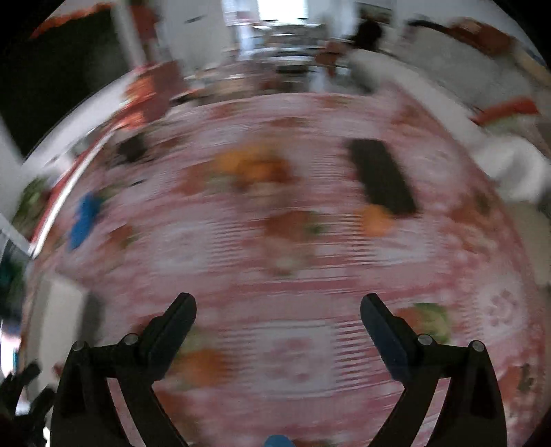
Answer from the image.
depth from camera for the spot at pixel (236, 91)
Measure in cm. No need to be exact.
~67 cm

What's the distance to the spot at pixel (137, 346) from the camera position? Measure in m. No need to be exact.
~0.06 m

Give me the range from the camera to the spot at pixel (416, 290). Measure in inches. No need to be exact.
~7 in

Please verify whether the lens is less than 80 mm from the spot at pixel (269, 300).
No

